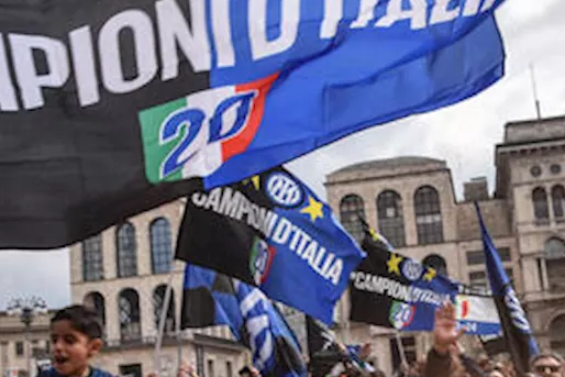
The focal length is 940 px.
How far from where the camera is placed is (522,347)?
374 inches

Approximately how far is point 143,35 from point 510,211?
69.7m

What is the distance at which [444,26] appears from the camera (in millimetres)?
4832

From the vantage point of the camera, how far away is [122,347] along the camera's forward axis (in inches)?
2998

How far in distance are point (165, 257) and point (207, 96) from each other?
7243 centimetres

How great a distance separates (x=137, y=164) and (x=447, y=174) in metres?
71.0

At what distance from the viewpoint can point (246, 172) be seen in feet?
14.6

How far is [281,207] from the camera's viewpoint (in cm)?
922

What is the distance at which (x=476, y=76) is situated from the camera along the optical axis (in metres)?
5.15

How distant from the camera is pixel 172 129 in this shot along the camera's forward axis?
4.08 m

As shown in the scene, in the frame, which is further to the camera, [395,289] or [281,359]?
[395,289]

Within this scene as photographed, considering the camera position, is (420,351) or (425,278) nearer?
(425,278)

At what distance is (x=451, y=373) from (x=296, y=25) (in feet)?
8.59

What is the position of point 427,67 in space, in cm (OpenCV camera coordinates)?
(78, -65, 502)

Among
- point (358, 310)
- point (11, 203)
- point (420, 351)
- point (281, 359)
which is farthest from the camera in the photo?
point (420, 351)

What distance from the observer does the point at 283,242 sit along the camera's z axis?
29.9 feet

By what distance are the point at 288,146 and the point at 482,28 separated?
140 cm

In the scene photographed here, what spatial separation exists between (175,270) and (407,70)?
71.3 metres

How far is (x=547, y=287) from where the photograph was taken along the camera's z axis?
6735cm

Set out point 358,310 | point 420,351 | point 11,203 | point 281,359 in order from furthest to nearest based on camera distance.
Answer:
1. point 420,351
2. point 358,310
3. point 281,359
4. point 11,203

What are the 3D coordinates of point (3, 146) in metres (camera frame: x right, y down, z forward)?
(-1.09, -0.16, 3.77)

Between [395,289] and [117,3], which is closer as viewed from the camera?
[117,3]

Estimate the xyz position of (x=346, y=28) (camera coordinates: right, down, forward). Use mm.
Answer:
(317, -785, 4606)
